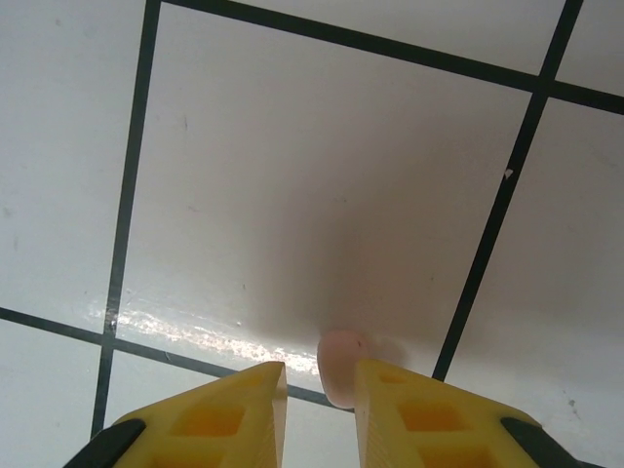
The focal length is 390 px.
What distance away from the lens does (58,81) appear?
0.103m

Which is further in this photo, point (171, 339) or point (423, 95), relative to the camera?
point (171, 339)

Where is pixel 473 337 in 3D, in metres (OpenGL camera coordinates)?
(0.046, -0.028, -0.109)

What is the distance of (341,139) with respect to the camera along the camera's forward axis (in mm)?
100

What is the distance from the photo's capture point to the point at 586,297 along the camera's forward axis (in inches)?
4.11

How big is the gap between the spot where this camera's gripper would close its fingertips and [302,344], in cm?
2.2

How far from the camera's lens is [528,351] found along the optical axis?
109 mm

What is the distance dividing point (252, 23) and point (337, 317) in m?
0.081

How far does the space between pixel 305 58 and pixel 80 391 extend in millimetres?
124

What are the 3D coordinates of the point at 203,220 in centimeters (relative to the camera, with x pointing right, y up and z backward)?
(-3.0, 0.5, -10.8)

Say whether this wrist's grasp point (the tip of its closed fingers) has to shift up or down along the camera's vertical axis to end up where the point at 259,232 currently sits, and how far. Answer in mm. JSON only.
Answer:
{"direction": "up", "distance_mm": 36}

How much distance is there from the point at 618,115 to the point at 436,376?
83 millimetres

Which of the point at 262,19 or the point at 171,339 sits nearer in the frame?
the point at 262,19

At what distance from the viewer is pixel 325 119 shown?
10.0 centimetres

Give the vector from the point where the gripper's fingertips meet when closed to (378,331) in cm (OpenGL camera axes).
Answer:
(1.7, 0.7, -1.8)

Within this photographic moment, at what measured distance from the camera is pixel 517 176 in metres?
0.099

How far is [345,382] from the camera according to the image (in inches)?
4.14

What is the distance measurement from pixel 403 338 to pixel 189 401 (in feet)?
0.209

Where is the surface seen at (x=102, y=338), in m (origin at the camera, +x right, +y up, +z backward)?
(-0.065, -0.031, -0.119)

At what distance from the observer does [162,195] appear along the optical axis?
10.8 cm

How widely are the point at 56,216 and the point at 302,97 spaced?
0.260 ft

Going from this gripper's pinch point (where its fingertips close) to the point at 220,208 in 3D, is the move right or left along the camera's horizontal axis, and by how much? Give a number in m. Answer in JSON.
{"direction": "left", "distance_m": 0.027}

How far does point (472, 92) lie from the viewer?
0.095m

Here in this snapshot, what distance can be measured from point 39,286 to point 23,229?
18 mm
